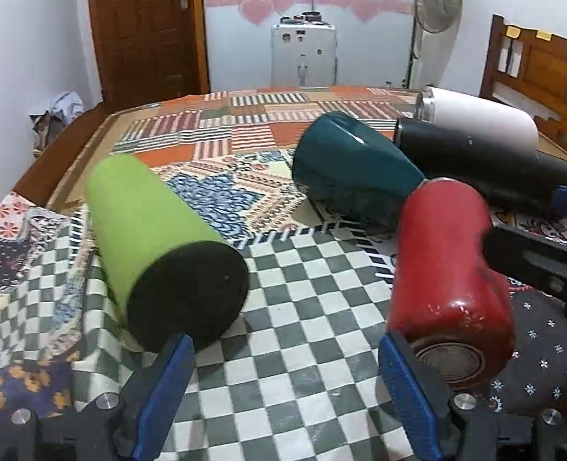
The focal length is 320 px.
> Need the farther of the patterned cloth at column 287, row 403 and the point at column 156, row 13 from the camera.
The point at column 156, row 13 sits farther back.
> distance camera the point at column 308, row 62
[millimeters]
The camera is 1656 mm from the point at column 308, row 62.
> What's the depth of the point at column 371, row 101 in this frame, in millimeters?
Depth: 1175 mm.
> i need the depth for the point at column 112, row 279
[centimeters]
The depth is 13.9 cm.
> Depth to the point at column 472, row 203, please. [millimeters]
I'd say 151 mm.
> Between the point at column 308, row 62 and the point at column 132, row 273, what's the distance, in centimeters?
~182.7 cm
